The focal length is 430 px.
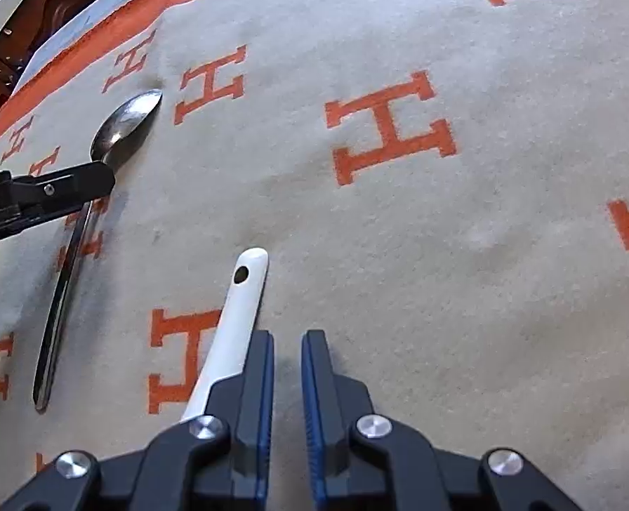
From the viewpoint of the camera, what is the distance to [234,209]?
173 millimetres

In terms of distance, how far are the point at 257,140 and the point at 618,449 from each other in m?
0.18

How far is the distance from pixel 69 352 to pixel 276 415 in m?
0.12

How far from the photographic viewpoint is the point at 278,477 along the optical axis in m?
0.12

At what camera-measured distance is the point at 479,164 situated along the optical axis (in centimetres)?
13.5

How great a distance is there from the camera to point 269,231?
161 mm

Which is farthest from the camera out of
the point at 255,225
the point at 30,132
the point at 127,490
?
the point at 30,132

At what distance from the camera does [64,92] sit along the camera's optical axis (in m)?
0.33

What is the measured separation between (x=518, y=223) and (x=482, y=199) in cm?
1.5

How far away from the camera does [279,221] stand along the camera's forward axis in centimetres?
16.2

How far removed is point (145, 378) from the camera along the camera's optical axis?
0.16 m

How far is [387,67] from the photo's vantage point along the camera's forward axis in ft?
0.55

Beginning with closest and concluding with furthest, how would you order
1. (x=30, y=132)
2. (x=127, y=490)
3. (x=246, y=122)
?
(x=127, y=490), (x=246, y=122), (x=30, y=132)

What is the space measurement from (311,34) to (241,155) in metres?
0.08

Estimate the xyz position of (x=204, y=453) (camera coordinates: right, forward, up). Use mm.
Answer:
(-20, 74, -38)

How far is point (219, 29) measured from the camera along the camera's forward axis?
24.2 cm

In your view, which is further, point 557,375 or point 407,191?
point 407,191

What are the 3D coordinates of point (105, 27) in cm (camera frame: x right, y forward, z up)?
(-20.9, 35.2, 23.0)

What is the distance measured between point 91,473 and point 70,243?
7.12 inches

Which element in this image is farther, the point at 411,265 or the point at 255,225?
the point at 255,225

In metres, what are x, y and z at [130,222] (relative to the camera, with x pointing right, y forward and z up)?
(-0.092, 0.202, 0.016)

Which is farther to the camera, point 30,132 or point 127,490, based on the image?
point 30,132

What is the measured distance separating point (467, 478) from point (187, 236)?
147 millimetres
